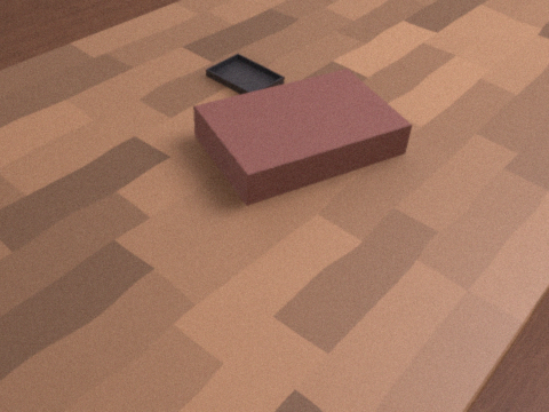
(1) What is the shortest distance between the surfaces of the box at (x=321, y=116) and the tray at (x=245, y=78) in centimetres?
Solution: 3.6
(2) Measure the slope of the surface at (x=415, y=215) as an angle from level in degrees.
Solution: 0
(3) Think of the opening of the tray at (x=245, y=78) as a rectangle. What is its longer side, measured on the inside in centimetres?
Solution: 7.7
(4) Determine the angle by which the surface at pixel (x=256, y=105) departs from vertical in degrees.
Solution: 90
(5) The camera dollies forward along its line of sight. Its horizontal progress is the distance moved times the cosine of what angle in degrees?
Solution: 43
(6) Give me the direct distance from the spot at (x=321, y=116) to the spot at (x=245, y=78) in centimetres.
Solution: 16.2
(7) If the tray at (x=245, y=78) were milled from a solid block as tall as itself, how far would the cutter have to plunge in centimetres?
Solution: 0.8
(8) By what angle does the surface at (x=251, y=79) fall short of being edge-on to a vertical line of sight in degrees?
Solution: 90
